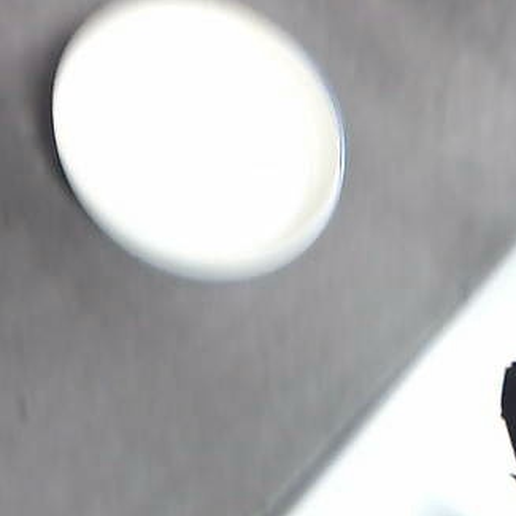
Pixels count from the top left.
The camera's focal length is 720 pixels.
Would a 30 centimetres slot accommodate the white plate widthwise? Yes.
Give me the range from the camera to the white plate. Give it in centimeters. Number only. 50.7
